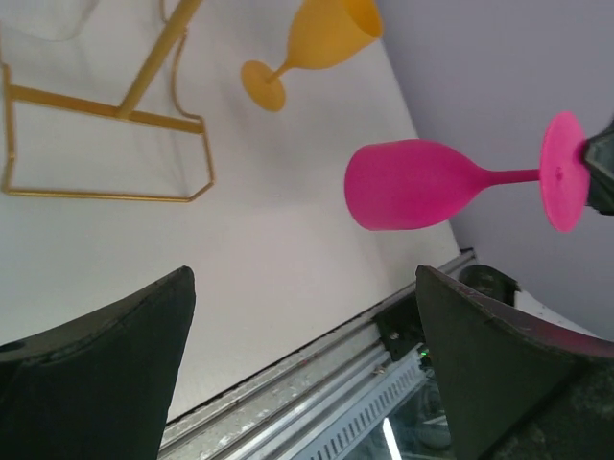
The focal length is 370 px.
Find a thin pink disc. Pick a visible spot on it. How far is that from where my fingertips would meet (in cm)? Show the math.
Where the fingertips would meet: at (304, 277), depth ≈ 14.9 cm
Thin pink disc: at (563, 172), depth ≈ 23.1 cm
Ahead = object depth - fingertip depth = 23.1 - 14.9 = 8.2 cm
Right of the fingertips ≈ 16.1 cm
Down from the fingertips ≈ -5.5 cm
Distance = √(ahead² + right² + down²) = √(8.2² + 16.1² + (-5.5)²) = 18.9 cm
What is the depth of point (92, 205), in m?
0.31
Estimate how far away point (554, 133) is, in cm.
21.9
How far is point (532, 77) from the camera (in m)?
0.69
